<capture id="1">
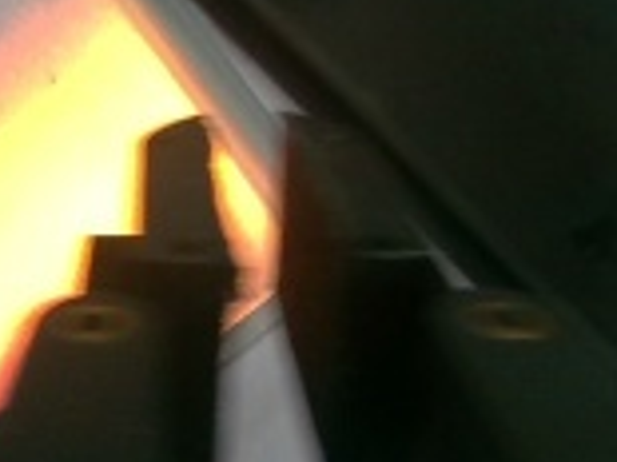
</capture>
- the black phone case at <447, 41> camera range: 17 cm
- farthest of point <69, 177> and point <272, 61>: point <272, 61>
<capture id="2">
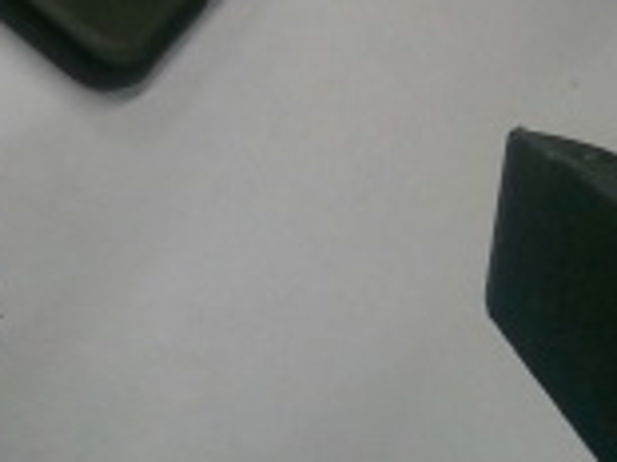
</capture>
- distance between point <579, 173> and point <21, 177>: 10 cm
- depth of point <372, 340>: 19 cm
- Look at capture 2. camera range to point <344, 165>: 20 cm
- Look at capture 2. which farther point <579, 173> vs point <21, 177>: point <21, 177>
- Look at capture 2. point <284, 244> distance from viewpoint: 19 cm
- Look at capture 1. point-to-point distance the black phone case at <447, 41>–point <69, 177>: 8 cm
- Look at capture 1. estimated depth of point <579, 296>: 17 cm
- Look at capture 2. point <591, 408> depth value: 10 cm
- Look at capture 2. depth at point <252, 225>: 18 cm
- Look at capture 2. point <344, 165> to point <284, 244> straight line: 3 cm
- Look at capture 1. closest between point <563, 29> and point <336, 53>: point <336, 53>
